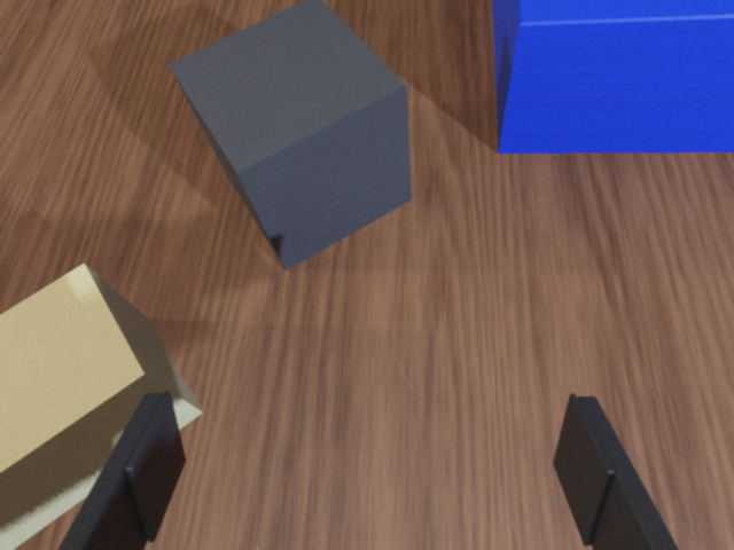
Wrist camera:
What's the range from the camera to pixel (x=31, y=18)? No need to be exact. 32 cm
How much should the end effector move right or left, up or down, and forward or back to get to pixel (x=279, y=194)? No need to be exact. left by 3 cm, up by 1 cm and forward by 10 cm
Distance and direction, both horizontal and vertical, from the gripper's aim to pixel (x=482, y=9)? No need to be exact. right by 6 cm and up by 6 cm
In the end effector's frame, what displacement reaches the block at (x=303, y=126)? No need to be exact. left by 2 cm, up by 4 cm and forward by 10 cm
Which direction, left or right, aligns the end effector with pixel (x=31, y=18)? left
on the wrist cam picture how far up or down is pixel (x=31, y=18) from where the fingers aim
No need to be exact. up by 6 cm
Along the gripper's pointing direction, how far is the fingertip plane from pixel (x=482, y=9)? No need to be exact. 24 cm
